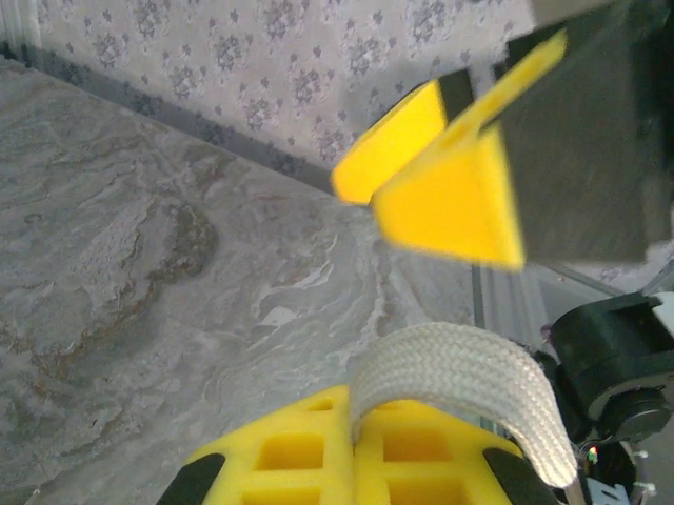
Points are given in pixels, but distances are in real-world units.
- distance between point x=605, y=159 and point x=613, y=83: 0.016 m
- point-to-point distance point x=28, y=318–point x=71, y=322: 0.027 m
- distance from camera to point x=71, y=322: 0.306 m
